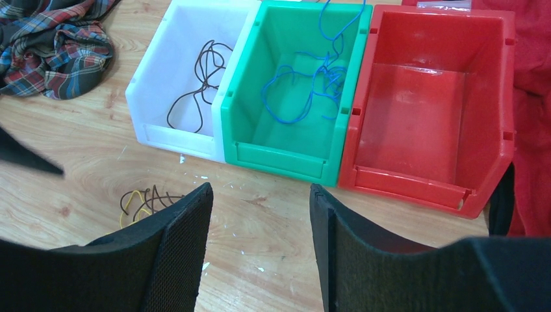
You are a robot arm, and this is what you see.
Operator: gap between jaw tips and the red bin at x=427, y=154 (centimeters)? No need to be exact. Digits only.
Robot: 22
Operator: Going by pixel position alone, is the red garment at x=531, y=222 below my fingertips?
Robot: Yes
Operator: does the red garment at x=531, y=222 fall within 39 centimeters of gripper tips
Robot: Yes
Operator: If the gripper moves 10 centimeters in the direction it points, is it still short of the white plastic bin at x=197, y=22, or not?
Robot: Yes
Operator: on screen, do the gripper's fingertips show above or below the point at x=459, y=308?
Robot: Above
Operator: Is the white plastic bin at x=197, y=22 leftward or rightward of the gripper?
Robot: left
